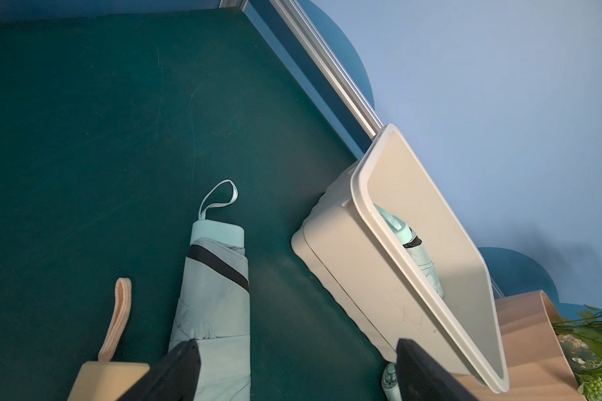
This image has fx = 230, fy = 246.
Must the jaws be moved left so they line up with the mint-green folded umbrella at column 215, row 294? Yep
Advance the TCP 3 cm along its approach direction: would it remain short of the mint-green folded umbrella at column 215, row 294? Yep
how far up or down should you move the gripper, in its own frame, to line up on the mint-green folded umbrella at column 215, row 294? Down 5.8 cm
